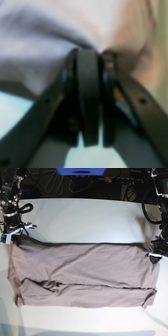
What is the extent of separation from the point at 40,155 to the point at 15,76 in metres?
0.117

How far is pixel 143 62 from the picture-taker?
0.179 meters

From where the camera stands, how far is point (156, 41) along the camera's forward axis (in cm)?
19.0

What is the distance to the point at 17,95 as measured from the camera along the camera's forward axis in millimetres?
176

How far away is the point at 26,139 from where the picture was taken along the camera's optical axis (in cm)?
6.8

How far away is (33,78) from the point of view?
170 mm

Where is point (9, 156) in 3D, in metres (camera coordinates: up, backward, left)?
(-0.019, -0.061, 0.019)

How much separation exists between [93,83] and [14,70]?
95mm

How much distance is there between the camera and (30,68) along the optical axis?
0.168 metres

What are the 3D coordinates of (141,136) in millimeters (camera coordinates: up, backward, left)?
(-16, -70, -18)

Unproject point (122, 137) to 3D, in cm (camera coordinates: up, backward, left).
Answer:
(-2.1, -8.9, -1.5)

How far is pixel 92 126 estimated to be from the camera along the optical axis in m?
0.099

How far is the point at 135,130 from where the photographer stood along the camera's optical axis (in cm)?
7.5

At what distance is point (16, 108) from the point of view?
17.7 centimetres
